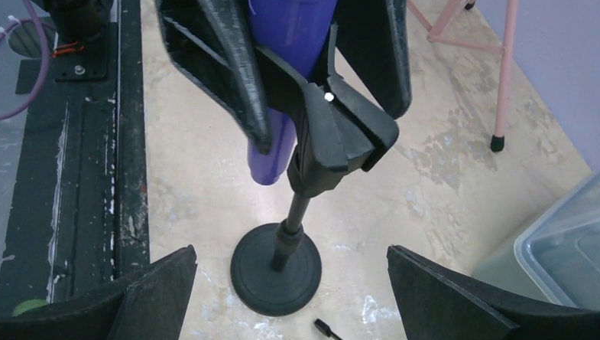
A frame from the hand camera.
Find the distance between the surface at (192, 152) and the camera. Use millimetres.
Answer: 462 mm
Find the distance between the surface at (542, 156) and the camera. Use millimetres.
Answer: 559 mm
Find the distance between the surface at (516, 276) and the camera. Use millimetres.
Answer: 352 mm
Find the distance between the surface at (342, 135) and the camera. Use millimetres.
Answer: 131 mm
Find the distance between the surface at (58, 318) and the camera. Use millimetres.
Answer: 62 mm
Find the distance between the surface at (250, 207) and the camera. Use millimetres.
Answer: 436 mm
